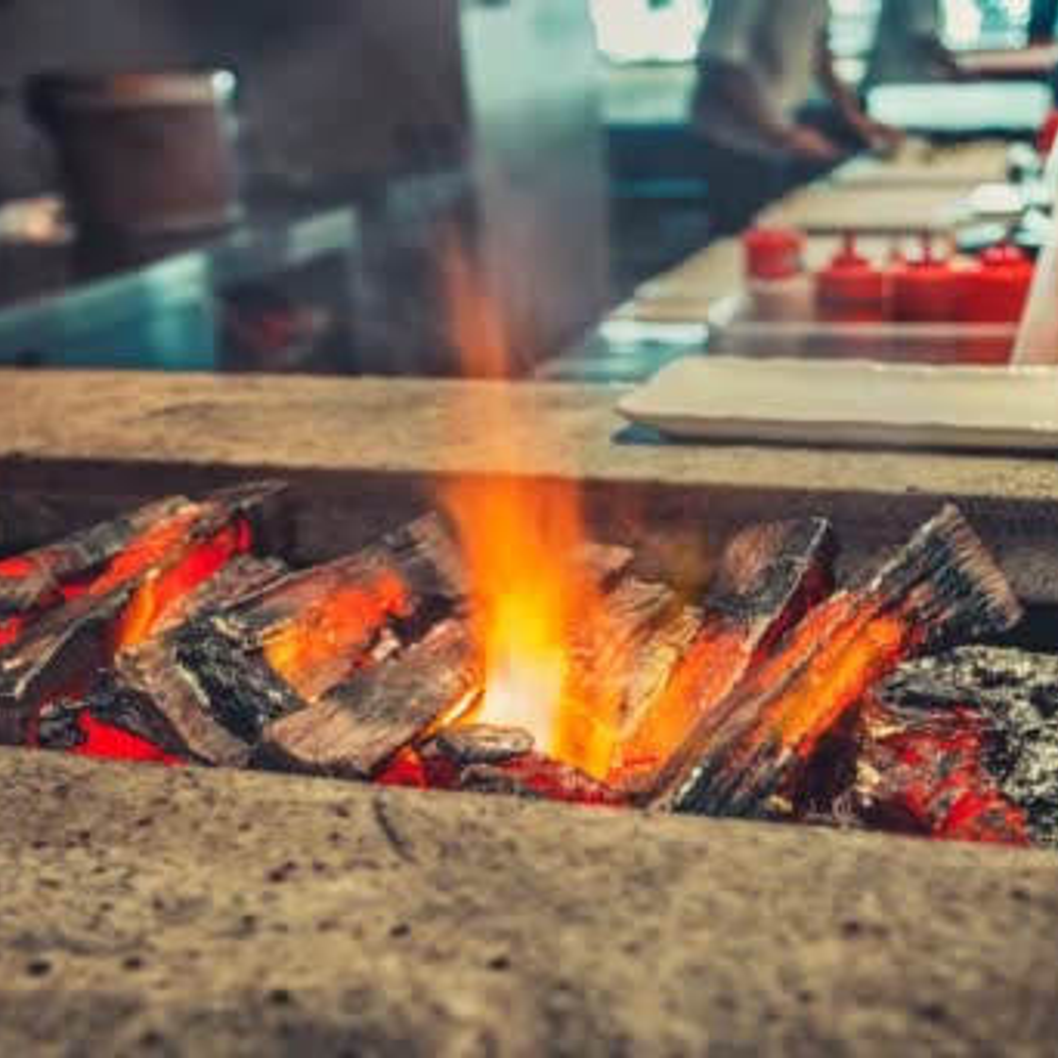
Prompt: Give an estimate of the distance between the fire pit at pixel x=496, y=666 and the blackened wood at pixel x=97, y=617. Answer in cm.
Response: Approximately 19.7 cm.

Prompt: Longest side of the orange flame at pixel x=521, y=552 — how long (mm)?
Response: My estimate is 279 mm.

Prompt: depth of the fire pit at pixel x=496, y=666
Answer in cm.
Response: Approximately 94.2 cm.

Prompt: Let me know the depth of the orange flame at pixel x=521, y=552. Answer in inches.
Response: Close to 39.4 in.

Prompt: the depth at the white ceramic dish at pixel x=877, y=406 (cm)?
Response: About 101.1 cm from the camera.

